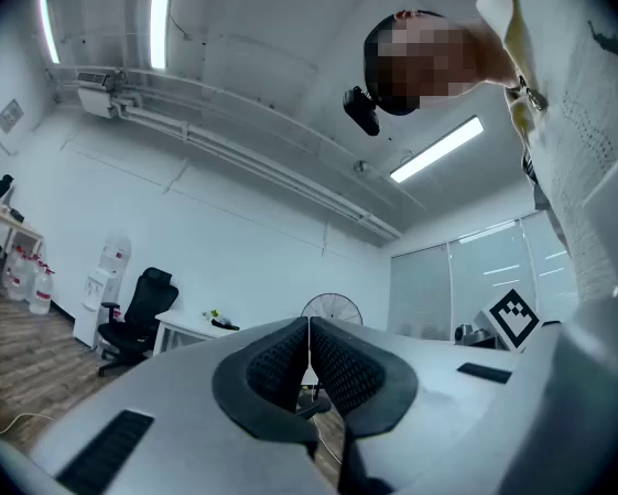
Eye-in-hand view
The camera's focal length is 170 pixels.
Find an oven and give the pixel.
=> I can't tell, because I don't see any oven.
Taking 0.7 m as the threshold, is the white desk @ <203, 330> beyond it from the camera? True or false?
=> true
